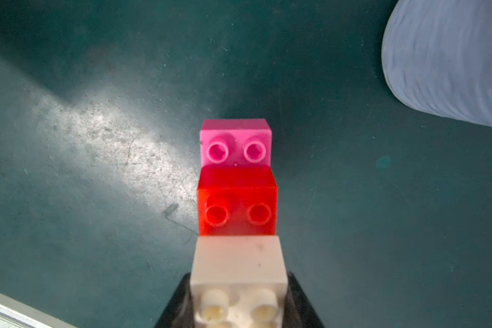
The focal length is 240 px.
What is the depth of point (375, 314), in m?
0.287
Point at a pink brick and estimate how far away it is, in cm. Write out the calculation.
Position in the image: (234, 141)
Opposite edges: (200, 143), (271, 142)
Apparent span = √((271 − 200)² + (143 − 142)²) = 71 px
Physical span ≈ 3.2 cm
Distance from the camera = focal length × physical span / apparent span = 240 × 3.2 / 71 = 10.8 cm
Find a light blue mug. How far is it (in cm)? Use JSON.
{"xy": [477, 42], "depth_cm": 11.6}
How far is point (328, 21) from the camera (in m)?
0.185
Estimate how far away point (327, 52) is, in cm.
19.1
